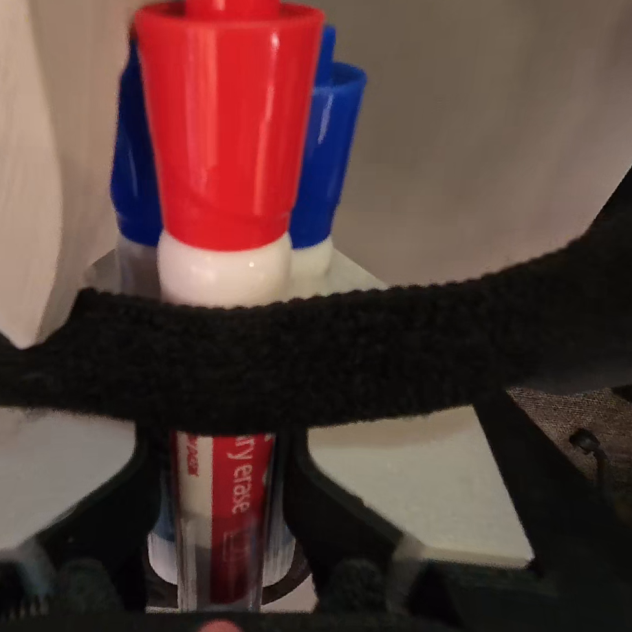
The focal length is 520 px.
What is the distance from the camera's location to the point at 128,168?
0.064 m

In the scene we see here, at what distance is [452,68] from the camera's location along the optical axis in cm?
18.7

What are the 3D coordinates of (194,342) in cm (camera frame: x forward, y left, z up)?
(6.5, 1.6, -0.3)

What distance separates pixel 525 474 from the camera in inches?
3.10

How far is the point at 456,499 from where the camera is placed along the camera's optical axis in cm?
7.4

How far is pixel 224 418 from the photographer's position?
0.072 metres

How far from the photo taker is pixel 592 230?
30.5cm

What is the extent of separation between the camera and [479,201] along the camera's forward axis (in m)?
0.223

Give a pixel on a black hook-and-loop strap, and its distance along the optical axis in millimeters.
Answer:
(207, 350), 66 millimeters

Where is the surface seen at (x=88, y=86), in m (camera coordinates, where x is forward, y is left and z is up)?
(0.040, 0.019, 0.019)

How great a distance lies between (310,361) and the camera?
0.069m
